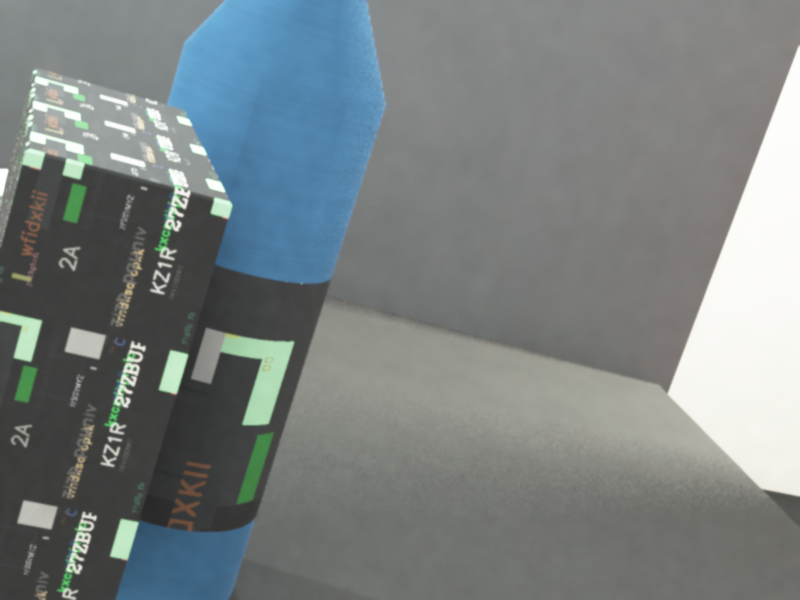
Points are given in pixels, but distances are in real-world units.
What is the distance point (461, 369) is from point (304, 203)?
60.8 centimetres

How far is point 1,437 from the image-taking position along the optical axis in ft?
1.337

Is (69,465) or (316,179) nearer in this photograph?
(69,465)

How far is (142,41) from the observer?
1.183 metres

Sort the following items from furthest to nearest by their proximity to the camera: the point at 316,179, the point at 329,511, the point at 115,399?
the point at 329,511
the point at 316,179
the point at 115,399

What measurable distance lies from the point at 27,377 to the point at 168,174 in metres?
0.071

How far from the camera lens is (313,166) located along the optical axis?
56.9 centimetres

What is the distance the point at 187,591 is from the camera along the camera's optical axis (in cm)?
61.2

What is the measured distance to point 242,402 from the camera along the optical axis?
59.2cm

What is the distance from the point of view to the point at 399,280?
1.274m

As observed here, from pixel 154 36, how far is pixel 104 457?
820 mm

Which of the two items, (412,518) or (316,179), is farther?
(412,518)

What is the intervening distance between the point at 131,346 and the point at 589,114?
35.53 inches

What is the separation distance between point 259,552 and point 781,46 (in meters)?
0.780

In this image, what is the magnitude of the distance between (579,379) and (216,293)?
73.0 centimetres

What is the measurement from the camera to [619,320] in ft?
4.320

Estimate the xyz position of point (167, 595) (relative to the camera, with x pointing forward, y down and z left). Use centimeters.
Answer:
(60.8, 12.6, 9.9)

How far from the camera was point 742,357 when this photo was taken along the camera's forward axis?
3.672 meters

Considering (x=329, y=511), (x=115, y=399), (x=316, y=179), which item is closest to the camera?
(x=115, y=399)

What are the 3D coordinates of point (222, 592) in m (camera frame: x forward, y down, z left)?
(0.631, 0.130, 0.079)

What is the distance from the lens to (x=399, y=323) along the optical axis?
125.1 centimetres

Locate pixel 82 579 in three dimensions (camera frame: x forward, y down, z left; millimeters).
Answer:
(426, 84, 95)

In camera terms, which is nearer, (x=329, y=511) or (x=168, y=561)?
(x=168, y=561)
